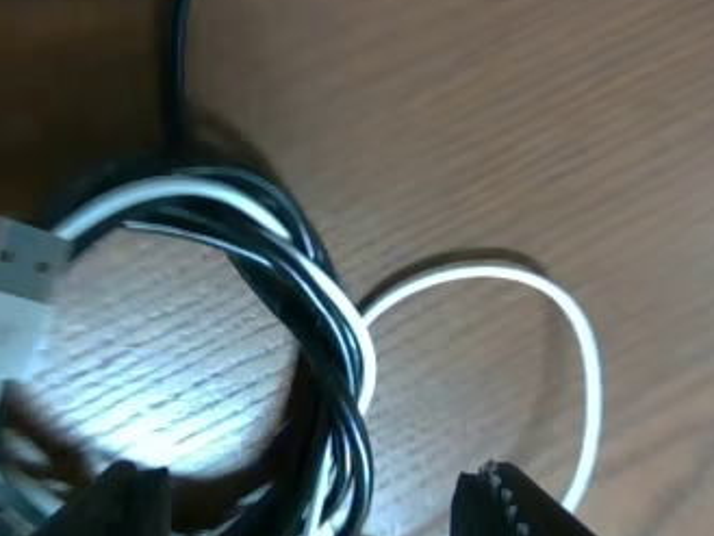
The image puts the point at (183,94) at a depth of 15.1 cm.
The estimated depth of the point at (367,20) from the camera is 16.5 cm.
Comparing how far the point at (521,437) and the point at (343,46) are from the camera, the farther is the point at (521,437).
The estimated distance from the point at (367,20) to the point at (343,46) is 0.9 cm.
The estimated distance from the point at (480,113) to the point at (183,94) is 7.6 cm.
For the point at (29,187) versus the point at (702,29), closer to the camera is the point at (29,187).
From the viewpoint of this photo, the point at (480,113) is 18.2 cm away.
